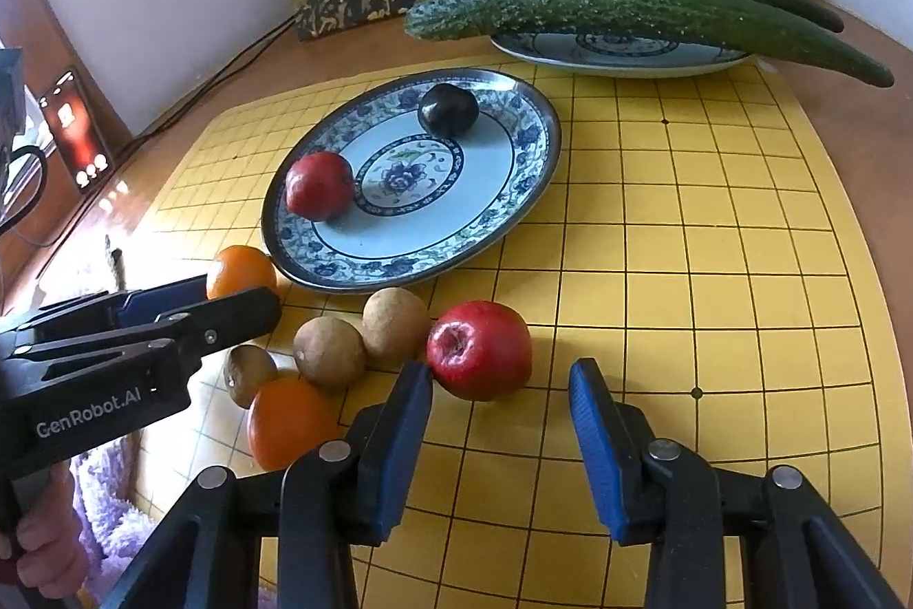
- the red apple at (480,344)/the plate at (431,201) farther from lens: The plate.
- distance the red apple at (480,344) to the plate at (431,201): 8.9 cm.
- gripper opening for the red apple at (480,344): 3.0 cm.
